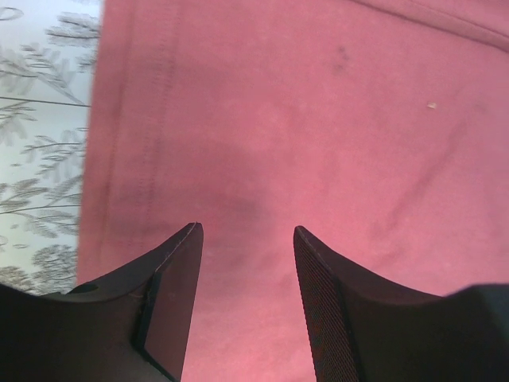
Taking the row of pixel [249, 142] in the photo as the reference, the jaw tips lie below it.
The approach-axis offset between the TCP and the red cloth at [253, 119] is 0.055 metres.
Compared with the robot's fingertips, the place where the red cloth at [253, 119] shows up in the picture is higher.
